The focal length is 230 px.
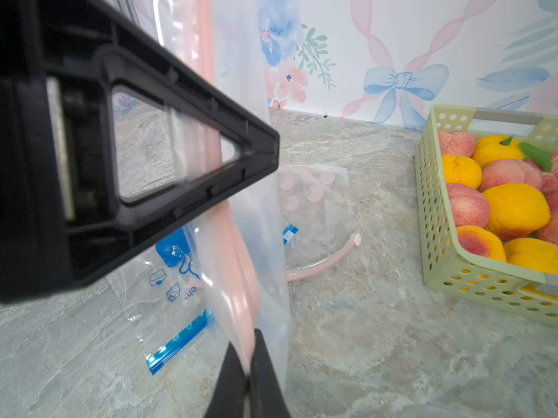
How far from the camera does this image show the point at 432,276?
30.2 centimetres

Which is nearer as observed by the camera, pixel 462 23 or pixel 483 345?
pixel 483 345

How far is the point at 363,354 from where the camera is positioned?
0.265 meters

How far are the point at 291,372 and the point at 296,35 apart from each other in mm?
586

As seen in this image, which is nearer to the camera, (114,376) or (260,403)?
(260,403)

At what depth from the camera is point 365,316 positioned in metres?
0.291

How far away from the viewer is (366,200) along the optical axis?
1.355 ft

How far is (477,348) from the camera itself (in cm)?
27.8

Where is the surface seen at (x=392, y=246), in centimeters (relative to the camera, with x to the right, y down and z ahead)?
(15.6, 5.0, 35.5)

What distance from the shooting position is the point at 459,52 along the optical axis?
0.468m

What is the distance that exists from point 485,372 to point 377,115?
0.471m

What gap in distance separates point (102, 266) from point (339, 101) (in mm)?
614

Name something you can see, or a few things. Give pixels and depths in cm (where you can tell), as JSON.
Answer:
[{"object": "clear zip-top bag", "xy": [248, 90]}, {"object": "blue zipper", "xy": [179, 338], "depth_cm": 26.1}]

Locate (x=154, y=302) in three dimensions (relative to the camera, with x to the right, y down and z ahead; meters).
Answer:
(-0.161, 0.112, 0.284)

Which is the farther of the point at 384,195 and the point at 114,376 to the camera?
the point at 384,195

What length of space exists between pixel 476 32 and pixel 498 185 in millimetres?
271

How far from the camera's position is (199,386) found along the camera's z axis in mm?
234

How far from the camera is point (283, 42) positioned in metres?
0.541
